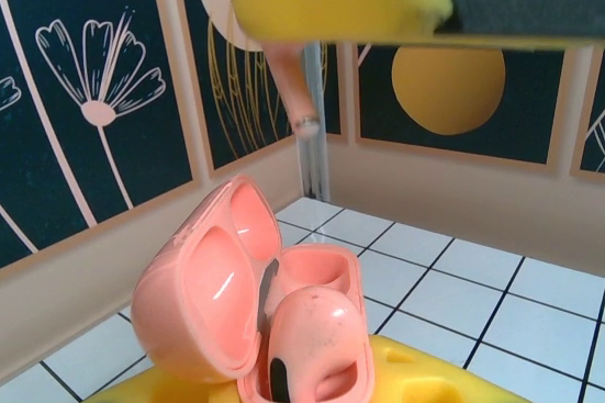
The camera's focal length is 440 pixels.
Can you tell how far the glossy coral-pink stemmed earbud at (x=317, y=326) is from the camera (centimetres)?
6.5 cm

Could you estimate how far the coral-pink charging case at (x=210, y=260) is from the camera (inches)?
2.9 in

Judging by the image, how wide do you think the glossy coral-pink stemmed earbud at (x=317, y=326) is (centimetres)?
1.5 cm

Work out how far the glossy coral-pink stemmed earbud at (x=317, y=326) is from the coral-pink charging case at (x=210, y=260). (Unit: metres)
0.021 m

